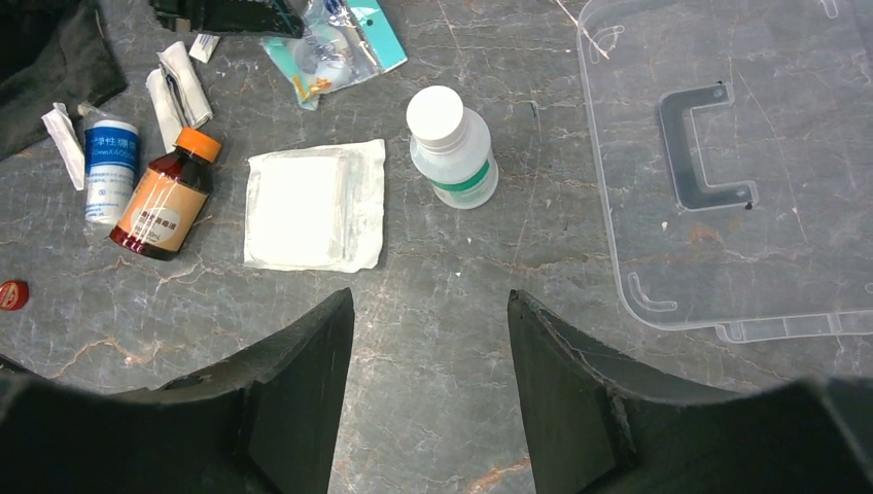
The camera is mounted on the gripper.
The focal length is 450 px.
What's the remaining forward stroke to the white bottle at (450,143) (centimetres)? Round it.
Approx. 10 cm.
